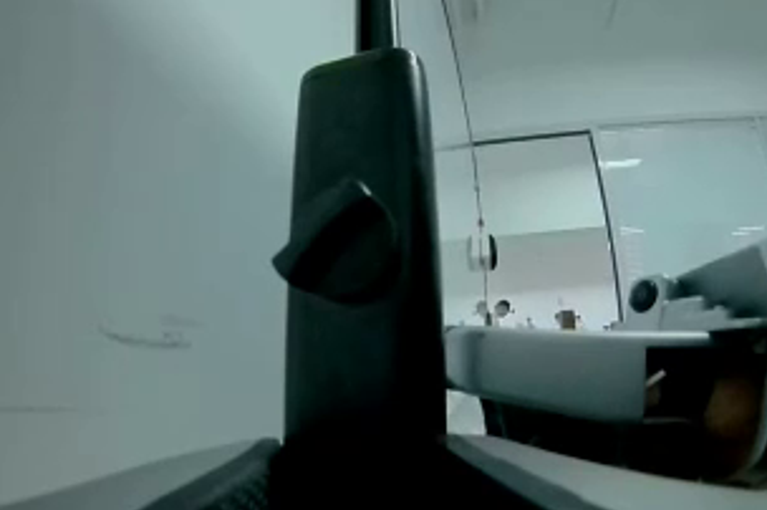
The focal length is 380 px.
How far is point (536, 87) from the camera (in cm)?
240.3
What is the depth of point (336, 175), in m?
0.104
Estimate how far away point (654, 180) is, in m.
2.089
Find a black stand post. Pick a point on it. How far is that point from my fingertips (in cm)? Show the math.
Where the fingertips would meet: at (393, 422), depth ~ 11.0 cm
Black stand post: at (364, 271), depth ~ 9.7 cm
Ahead = object depth - fingertip depth = 9.7 - 11.0 = -1.3 cm
Right of the fingertips ~ -0.9 cm
Down from the fingertips ~ -4.7 cm
Straight-line distance = sqrt(ahead**2 + right**2 + down**2) = sqrt((-1.3)**2 + (-0.9)**2 + (-4.7)**2) = 5.0 cm
